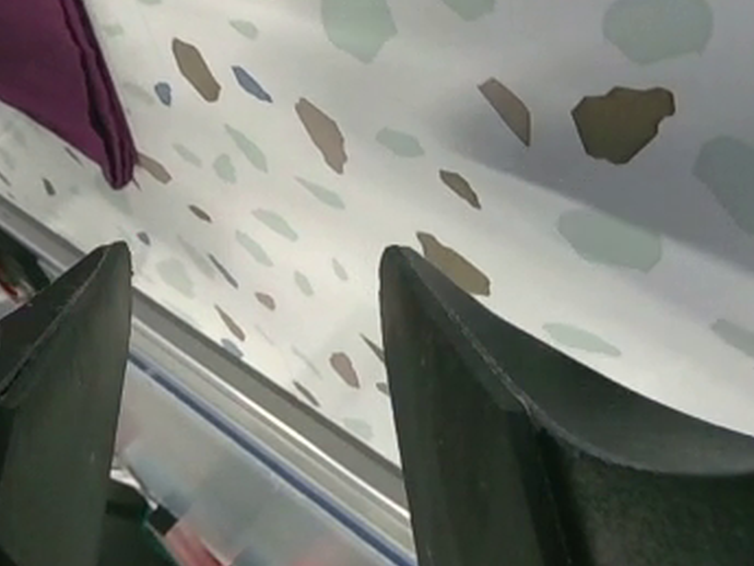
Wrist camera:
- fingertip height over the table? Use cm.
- approx. 4.2 centimetres
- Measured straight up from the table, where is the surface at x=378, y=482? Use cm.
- approx. 0.0 centimetres
